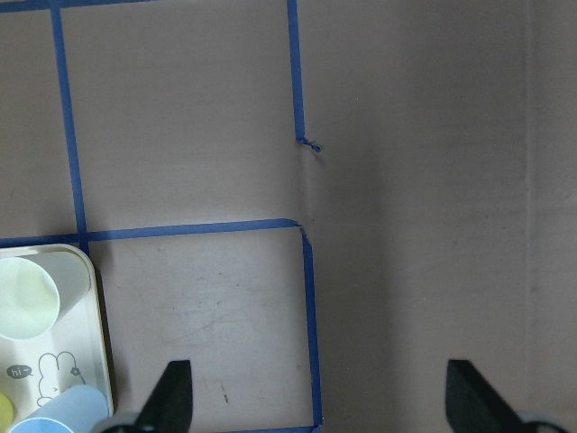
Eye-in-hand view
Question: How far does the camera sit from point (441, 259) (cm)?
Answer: about 45.2 centimeters

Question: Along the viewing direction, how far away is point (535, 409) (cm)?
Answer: about 47.4 centimeters

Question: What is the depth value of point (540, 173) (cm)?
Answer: about 44.2 centimeters

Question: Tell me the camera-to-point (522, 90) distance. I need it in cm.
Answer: about 43.2 centimeters

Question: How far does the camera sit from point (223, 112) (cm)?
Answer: about 43.4 centimeters

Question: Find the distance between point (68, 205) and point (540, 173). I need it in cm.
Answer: about 50.3 centimeters

